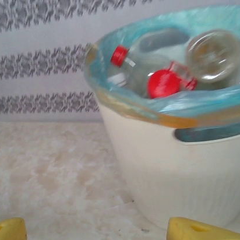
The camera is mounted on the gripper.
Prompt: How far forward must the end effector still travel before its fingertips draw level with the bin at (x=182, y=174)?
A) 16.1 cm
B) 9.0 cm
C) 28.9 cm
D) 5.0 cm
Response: A

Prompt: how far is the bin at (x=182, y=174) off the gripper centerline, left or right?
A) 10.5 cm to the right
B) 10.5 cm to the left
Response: A

